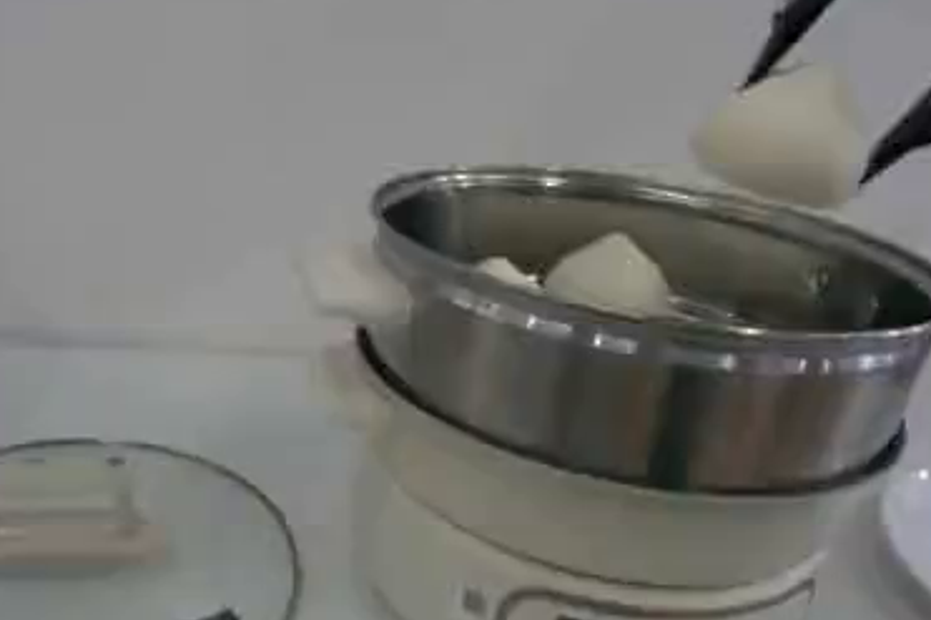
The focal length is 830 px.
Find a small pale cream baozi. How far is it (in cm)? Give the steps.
Position in the image: (776, 144)
Opposite edges: (760, 84), (794, 202)
Size in the image = √((794 − 760)² + (202 − 84)²) = 123 px
True size ≈ 5.2 cm
Depth = focal length × true size ÷ size in the image = 830 × 5.2 ÷ 123 = 35.1 cm
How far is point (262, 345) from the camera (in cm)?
78.6
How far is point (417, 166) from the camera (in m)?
0.709
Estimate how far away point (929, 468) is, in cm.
65.3
